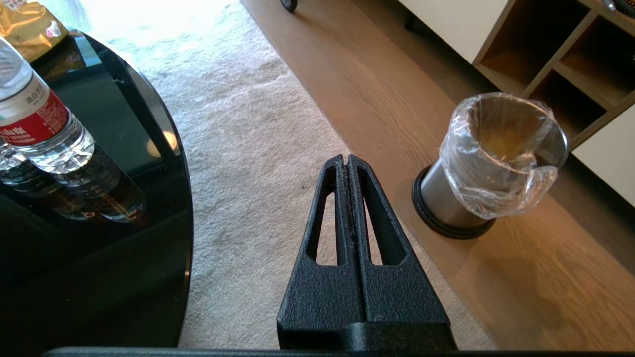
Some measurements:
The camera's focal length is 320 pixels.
Query: What does the trash bin measure lengthwise? (Unit: cm) Roughly is fine. Write numbers in words.
Result: thirty-seven centimetres
Query: What is the distance between the bottle at (42, 129) and the trash bin at (488, 180), measured point to point? (Unit: cm) Roughly is fine. Write numbers in words.
Result: sixty-six centimetres
Query: Which is further into the scene, the bottle at (42, 129) or the trash bin?
Result: the trash bin
